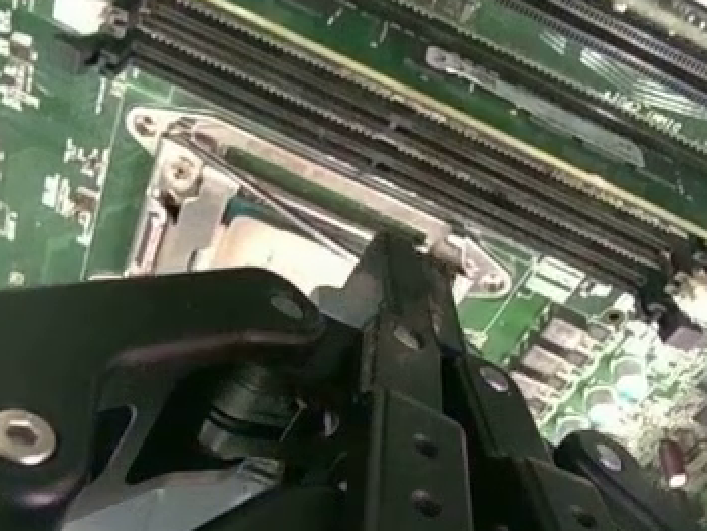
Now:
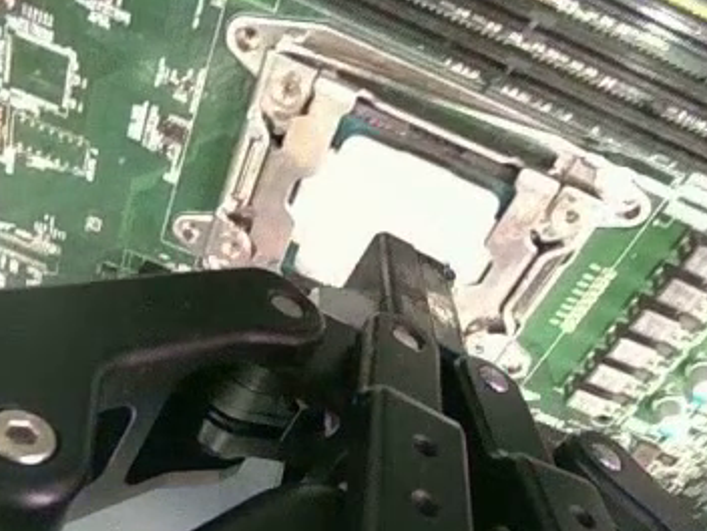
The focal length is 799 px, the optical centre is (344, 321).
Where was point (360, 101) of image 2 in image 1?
[243, 187]
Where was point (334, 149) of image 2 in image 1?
[224, 226]
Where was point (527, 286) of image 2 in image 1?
hidden
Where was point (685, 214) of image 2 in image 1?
[544, 288]
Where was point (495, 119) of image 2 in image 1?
[368, 203]
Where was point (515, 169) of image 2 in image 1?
hidden
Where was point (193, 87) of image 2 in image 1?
[99, 164]
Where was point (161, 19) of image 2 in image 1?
[67, 104]
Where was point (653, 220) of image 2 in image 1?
[516, 292]
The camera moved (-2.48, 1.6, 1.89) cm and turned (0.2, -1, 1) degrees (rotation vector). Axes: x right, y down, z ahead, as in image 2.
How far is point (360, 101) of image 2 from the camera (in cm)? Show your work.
In image 1: (243, 187)
Lens distortion: small
With the camera's turn undone = (243, 187) rotated by (-0.2, 1, -1) degrees = (255, 192)
Parallax in x = 255 − 360 = -105 px
Pixels from centre = 255 − 344 = -89 px
Depth = (focal length × move right − pixels from centre × move ahead) / parallax = (799 × (-2.48) − (-89) × 1.89) / (-105) = (-1981.52 − (-168.21)) / (-105) = -1813.31 / (-105) = 17.3 cm
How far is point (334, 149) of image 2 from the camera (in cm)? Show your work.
In image 1: (224, 226)
Lens distortion: small
With the camera's turn undone = (224, 226) rotated by (-0.2, 1, -1) degrees = (237, 231)
Parallax in x = 237 − 334 = -97 px
Pixels from centre = 237 − 344 = -107 px
Depth = (focal length × move right − pixels from centre × move ahead) / parallax = (799 × (-2.48) − (-107) × 1.89) / (-97) = (-1981.52 − (-202.23)) / (-97) = -1779.29 / (-97) = 18.3 cm
